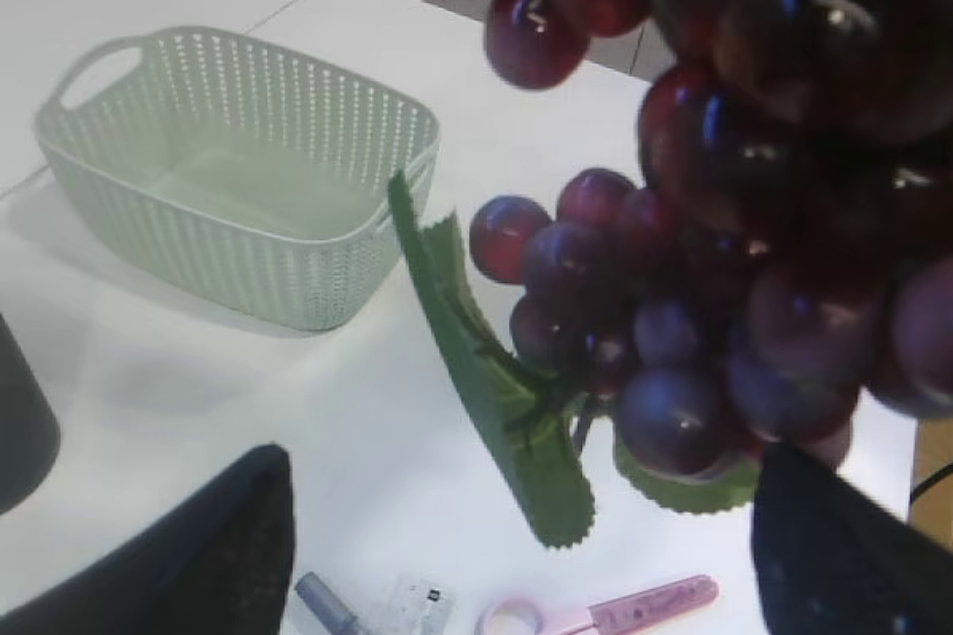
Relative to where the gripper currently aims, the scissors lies 2.4 cm to the right and 21.4 cm down.
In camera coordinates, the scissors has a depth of 37.5 cm.
